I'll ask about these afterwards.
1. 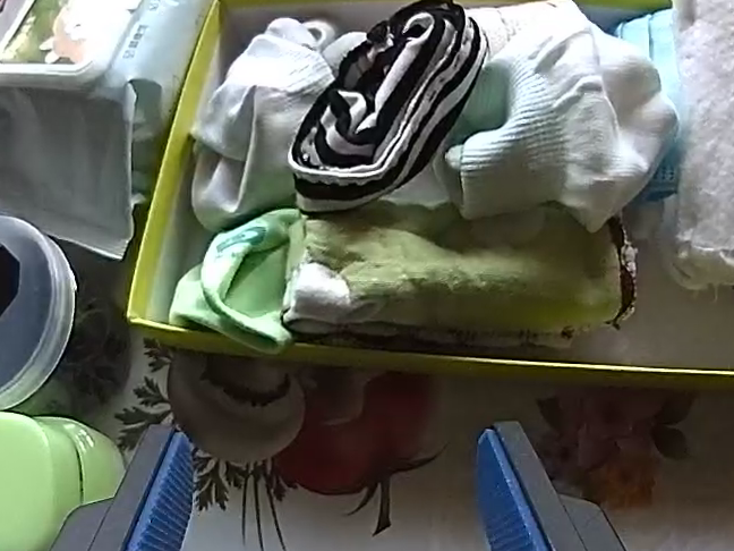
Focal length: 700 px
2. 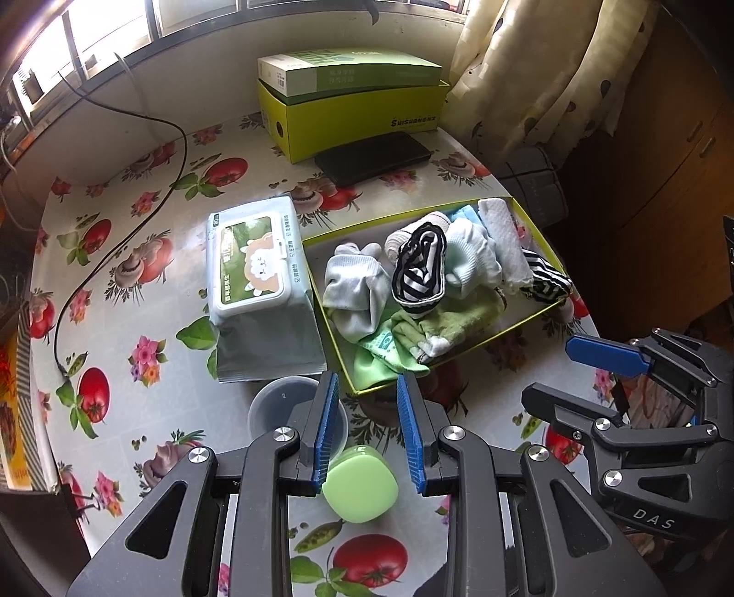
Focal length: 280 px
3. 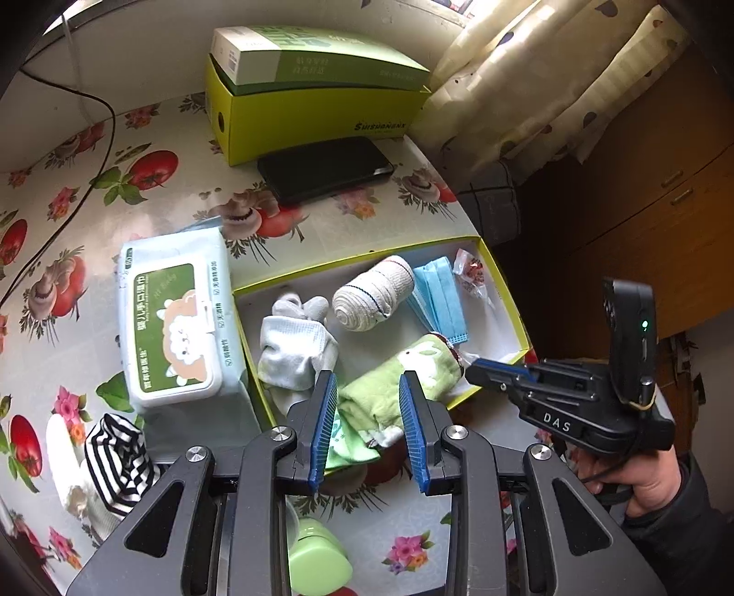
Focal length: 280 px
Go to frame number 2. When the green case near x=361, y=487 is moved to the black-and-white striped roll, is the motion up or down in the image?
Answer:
up
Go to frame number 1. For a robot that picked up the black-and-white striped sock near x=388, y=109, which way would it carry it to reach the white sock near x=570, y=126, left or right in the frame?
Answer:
right
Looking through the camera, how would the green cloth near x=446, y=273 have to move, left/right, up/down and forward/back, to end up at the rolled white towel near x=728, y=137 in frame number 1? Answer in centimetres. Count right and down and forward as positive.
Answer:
9.7, -4.4, -0.6
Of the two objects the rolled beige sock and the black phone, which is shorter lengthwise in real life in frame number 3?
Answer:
rolled beige sock
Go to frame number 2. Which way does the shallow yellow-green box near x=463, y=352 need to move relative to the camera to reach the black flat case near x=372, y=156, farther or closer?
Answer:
farther
